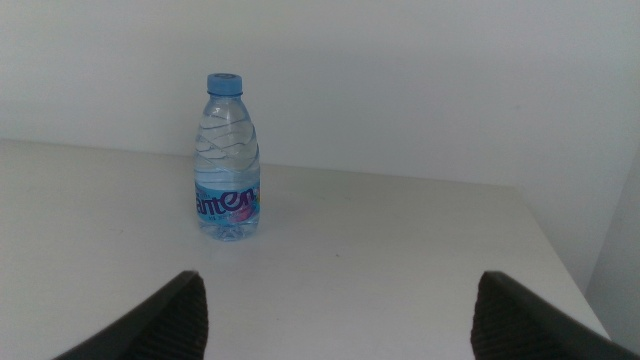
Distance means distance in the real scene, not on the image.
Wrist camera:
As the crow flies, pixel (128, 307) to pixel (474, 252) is 0.347 meters.
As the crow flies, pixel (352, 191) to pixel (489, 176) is 0.205 meters.
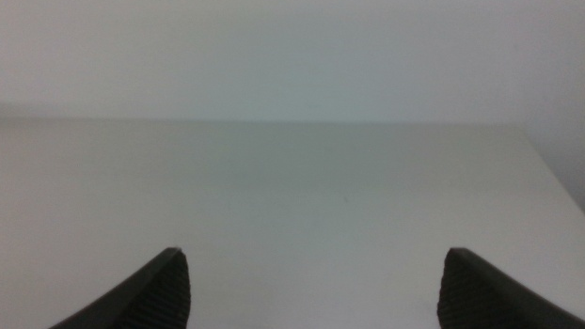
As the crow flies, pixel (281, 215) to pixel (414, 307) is 0.168 meters.
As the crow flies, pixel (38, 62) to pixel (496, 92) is 0.712 meters.
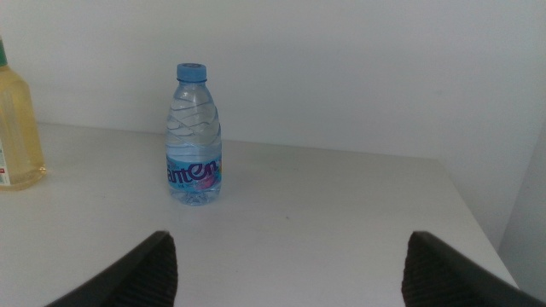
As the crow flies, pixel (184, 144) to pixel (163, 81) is 0.244 meters.
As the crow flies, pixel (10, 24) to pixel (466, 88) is 0.741 meters.
